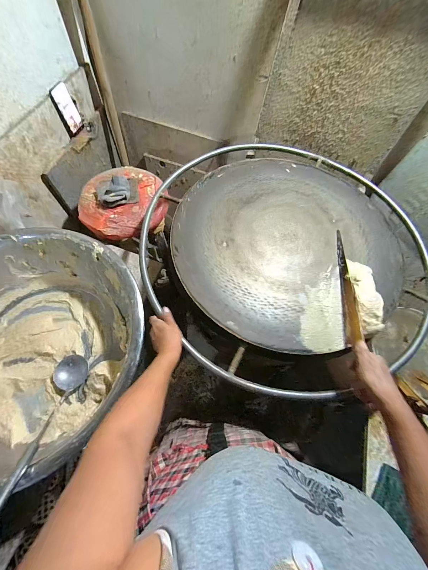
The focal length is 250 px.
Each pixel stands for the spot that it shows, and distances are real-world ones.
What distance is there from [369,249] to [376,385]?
1.342ft

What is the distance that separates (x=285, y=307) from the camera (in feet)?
1.990

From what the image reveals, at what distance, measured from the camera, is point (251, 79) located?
843 millimetres

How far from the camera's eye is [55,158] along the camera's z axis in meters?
0.919

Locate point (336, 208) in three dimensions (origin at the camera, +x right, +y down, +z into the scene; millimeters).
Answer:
(365, -230, 747)

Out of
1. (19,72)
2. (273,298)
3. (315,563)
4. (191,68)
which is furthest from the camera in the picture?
(191,68)

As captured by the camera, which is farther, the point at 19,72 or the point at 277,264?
the point at 19,72

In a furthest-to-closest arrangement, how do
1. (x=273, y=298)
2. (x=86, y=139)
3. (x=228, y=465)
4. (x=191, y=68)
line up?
(x=86, y=139) > (x=191, y=68) > (x=273, y=298) > (x=228, y=465)

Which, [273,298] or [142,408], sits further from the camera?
[273,298]

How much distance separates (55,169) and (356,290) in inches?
42.98

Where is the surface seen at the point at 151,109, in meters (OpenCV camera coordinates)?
(-0.268, -0.762, 1.056)

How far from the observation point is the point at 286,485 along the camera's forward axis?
25.2 centimetres

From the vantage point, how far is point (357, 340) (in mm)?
538

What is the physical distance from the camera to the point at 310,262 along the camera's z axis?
0.669 m

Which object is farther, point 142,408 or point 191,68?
point 191,68

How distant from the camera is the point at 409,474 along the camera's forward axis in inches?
14.49

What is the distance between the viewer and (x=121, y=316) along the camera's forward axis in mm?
771

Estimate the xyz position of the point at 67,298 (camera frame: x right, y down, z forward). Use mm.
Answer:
(-466, 41, 784)

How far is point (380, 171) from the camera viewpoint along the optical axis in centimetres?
99.0

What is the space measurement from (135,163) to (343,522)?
141.6 centimetres

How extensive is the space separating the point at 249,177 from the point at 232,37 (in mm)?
444

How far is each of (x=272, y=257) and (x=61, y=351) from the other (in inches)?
26.09

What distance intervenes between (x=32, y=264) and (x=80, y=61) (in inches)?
31.45
